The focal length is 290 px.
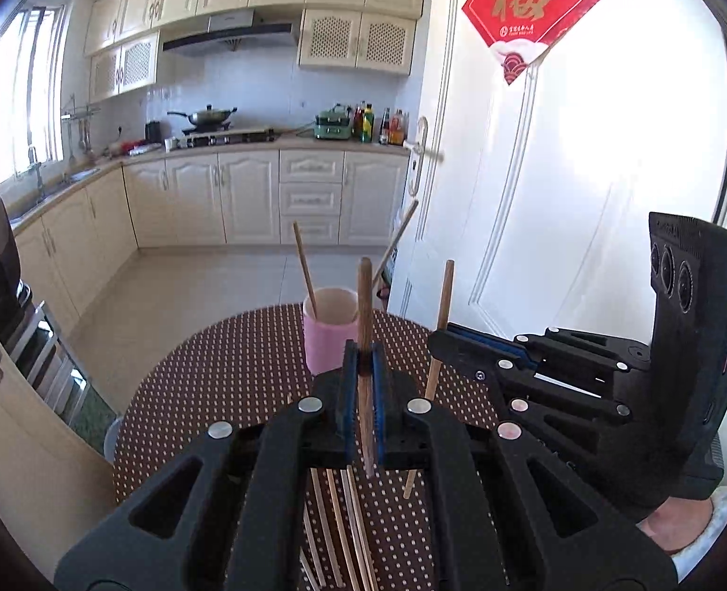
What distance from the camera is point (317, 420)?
0.252 feet

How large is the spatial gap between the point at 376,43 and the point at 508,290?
1.810m

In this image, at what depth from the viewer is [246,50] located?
1.386m

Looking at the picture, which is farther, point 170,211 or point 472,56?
point 170,211

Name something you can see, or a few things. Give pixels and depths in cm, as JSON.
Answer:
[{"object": "wooden chopstick", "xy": [364, 307], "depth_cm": 13.1}, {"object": "round dotted table", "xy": [222, 363], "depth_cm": 39.3}, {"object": "white door", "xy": [575, 222], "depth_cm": 33.9}, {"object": "pink cup", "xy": [329, 337], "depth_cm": 34.7}]

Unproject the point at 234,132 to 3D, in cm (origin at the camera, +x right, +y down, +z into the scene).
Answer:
(-82.4, -101.9, 150.9)

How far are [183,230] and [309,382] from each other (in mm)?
1871

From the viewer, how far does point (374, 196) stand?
1.774m

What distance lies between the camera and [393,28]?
1275 millimetres

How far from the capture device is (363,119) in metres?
1.639

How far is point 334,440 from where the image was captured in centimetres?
7.1

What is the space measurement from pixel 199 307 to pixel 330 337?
4.449 feet

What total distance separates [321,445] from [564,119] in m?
0.501

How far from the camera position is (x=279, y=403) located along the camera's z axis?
1.171 ft

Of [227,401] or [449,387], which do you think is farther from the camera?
[449,387]

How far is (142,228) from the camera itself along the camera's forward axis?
163.9cm

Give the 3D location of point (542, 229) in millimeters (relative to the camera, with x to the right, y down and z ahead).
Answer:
(297, -105, 410)

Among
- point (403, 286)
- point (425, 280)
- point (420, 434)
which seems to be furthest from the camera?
point (403, 286)
